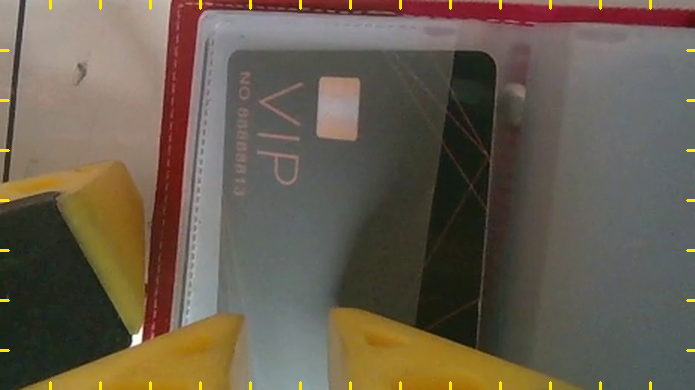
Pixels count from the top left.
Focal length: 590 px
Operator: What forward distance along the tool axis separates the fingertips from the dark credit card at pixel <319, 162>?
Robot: 2.4 cm
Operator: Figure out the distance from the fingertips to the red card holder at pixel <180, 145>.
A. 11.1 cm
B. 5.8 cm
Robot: B
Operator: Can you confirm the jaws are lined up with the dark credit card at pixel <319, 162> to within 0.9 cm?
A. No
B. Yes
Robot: A
